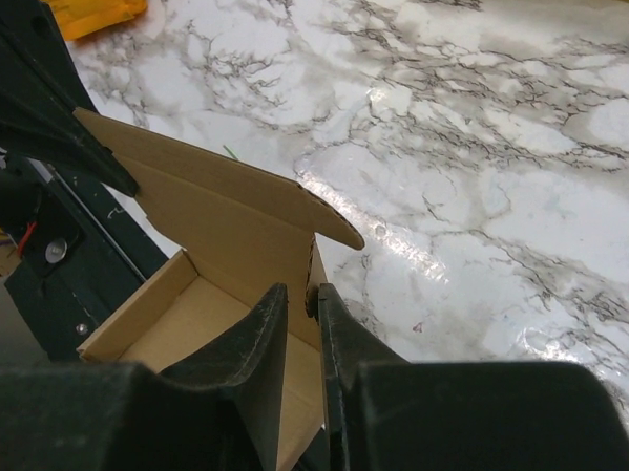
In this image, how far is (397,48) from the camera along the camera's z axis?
15.77 inches

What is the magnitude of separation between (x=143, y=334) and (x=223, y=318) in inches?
1.99

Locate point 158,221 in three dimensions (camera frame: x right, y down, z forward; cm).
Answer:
(-9.1, -0.8, 24.1)

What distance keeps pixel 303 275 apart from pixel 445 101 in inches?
10.28

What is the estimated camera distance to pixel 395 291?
13.14 inches

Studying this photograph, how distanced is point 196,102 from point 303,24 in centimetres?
14.7

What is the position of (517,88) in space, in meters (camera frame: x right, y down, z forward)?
(0.174, -0.126, 0.349)

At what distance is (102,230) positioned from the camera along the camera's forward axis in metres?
0.46

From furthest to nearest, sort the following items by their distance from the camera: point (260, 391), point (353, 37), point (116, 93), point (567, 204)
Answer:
point (116, 93) > point (353, 37) > point (567, 204) > point (260, 391)

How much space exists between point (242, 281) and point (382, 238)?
157 millimetres

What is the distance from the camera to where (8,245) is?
0.50 m

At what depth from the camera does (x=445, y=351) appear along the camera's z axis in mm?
308

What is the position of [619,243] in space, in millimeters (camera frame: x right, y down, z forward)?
(219, 6, 291)

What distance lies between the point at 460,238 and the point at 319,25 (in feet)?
0.91

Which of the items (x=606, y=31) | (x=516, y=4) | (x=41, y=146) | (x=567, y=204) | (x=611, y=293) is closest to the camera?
(x=41, y=146)

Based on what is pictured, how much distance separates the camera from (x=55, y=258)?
46.1 cm

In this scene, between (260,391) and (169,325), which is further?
(169,325)

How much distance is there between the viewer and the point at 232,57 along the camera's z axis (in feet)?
1.54

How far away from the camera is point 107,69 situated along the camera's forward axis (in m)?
0.54

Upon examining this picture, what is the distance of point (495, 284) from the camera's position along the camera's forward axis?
31.1 centimetres

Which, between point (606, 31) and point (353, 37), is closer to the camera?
point (606, 31)

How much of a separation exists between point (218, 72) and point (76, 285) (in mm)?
284

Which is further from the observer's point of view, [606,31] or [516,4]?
[516,4]
